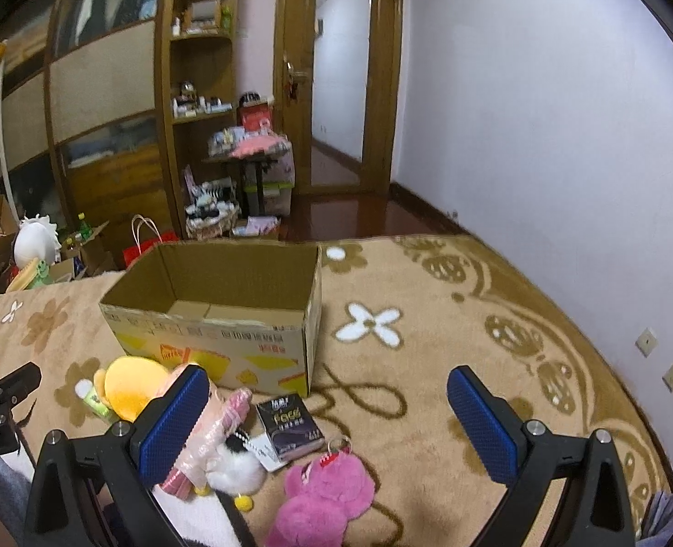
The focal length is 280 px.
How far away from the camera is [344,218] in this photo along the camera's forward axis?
181.4cm

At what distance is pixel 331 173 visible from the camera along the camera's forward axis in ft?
6.865

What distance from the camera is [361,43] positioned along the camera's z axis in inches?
60.40

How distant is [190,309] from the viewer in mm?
389

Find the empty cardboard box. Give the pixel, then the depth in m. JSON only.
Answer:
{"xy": [219, 311], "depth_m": 0.390}

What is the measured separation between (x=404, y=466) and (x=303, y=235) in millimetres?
1455

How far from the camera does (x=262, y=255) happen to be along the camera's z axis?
13.75 inches

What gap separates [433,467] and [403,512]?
0.055 metres

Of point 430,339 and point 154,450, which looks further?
point 430,339

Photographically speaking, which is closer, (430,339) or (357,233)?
(430,339)

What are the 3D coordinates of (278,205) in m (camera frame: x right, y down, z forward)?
(-0.344, -0.411, 1.639)

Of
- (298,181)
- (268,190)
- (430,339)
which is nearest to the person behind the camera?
(430,339)

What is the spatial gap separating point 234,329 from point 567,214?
126.7 centimetres

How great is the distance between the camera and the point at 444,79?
1371 millimetres

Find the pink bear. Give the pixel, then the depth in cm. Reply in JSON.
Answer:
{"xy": [322, 504], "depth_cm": 16.4}

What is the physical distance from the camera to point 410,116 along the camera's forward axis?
182.9cm

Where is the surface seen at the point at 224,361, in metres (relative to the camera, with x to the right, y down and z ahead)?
(-0.110, 0.086, 0.255)

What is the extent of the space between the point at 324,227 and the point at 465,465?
1573mm

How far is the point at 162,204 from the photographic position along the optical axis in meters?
1.250
